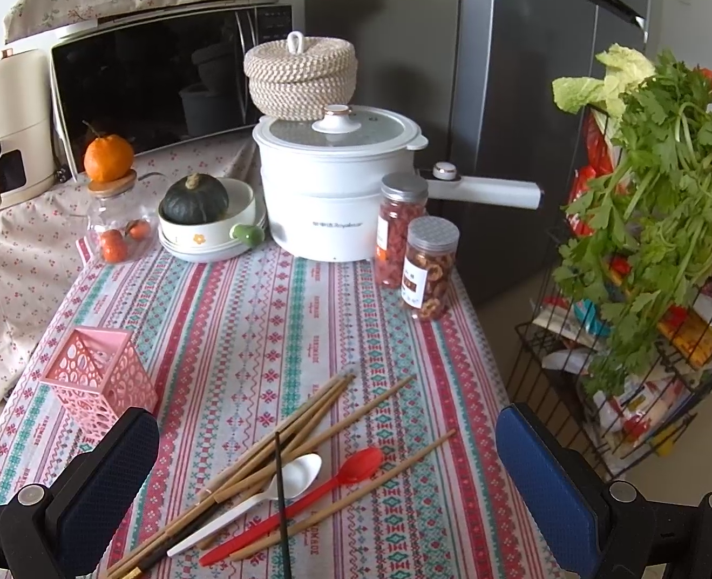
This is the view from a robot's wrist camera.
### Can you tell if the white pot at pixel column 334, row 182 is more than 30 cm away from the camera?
Yes.

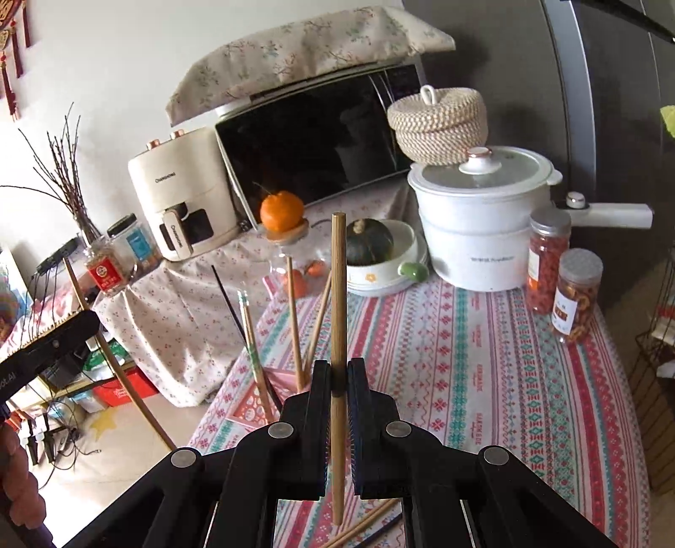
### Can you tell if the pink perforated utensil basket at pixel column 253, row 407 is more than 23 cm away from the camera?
Yes.

